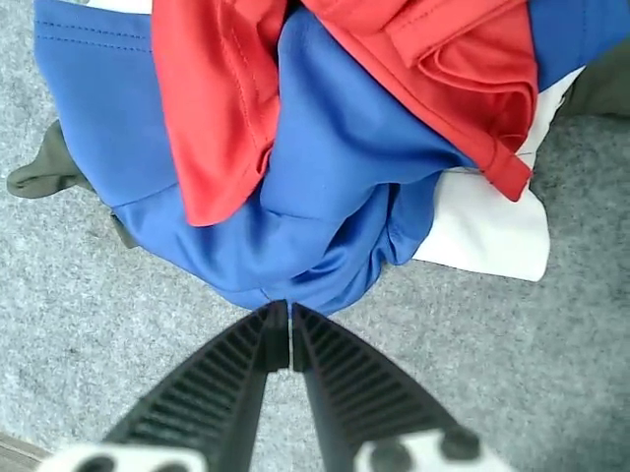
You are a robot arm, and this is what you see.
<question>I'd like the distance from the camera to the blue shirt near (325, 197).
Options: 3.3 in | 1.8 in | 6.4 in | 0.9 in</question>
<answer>6.4 in</answer>
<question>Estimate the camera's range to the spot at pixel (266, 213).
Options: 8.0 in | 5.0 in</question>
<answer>8.0 in</answer>
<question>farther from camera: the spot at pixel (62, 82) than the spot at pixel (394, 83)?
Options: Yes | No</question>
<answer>Yes</answer>
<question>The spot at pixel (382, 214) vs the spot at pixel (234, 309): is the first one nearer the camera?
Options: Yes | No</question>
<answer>Yes</answer>
